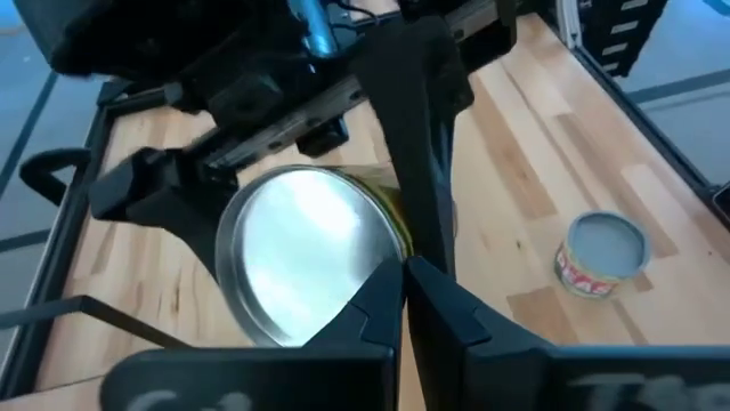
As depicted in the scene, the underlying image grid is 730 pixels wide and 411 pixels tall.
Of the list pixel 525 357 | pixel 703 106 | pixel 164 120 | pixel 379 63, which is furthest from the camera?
pixel 703 106

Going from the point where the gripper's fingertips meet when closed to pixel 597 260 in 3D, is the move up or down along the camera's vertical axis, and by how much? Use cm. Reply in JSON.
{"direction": "down", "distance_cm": 2.5}

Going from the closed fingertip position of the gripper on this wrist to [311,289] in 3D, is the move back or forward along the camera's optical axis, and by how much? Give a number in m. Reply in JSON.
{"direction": "forward", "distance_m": 0.021}

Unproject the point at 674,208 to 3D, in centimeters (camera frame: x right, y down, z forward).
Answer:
(32.2, -0.1, 38.5)

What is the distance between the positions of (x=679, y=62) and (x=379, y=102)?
2.178 metres

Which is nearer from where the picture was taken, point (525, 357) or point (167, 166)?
point (525, 357)

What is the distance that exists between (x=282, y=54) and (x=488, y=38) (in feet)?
0.262

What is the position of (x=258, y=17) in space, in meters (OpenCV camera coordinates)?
(-0.037, -0.064, 0.123)

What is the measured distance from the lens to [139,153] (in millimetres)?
149

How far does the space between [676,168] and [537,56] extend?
24.8 centimetres

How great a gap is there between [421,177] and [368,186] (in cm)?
1.7

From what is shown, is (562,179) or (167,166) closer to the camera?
(167,166)

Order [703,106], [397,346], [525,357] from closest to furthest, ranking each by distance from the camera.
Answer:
[525,357], [397,346], [703,106]

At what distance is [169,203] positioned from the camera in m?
0.138

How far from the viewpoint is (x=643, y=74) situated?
1640 millimetres

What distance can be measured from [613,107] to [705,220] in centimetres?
17.7

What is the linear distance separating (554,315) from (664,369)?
35.1 cm

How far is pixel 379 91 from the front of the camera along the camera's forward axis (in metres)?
0.112

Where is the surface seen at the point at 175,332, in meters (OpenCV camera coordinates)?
(-0.205, 0.130, 0.389)

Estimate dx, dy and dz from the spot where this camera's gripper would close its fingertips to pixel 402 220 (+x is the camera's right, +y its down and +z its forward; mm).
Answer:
(0, -16, 7)

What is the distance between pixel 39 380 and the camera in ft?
1.247

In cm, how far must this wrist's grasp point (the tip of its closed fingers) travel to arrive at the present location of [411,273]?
1.6

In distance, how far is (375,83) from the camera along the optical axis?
11.1 centimetres

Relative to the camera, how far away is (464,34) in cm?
13.4

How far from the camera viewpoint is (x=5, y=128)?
2.172 meters

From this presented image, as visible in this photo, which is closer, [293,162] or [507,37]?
[507,37]

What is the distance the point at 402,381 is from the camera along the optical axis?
33.2cm
